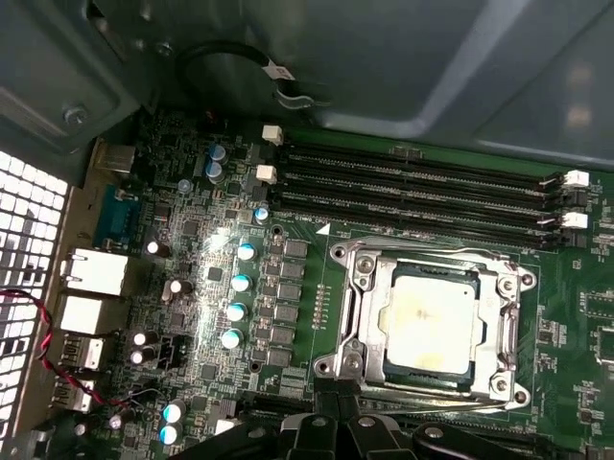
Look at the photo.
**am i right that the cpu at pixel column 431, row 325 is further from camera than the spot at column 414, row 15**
Yes

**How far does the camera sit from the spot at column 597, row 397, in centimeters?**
18.0 cm

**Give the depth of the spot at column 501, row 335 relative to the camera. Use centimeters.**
17.7 cm

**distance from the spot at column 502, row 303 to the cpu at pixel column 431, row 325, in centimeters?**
3.8 cm

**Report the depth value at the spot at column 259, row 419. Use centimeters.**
17.3 cm

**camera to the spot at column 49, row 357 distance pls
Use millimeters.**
158 mm

